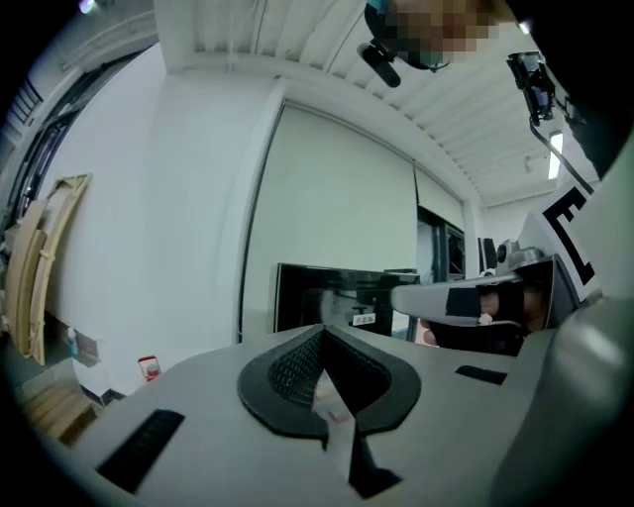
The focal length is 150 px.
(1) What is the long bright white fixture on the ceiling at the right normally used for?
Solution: It is used to light up the room.
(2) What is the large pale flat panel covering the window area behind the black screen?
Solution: It looks like a pale roller blind pulled down.
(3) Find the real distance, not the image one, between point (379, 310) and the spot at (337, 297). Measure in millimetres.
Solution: I'd say 121 mm.
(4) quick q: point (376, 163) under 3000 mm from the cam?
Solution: yes
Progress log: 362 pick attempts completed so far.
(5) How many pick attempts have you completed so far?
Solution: 362 pick attempts
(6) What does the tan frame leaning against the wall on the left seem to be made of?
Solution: Wood
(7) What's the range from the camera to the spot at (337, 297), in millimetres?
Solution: About 296 mm from the camera.
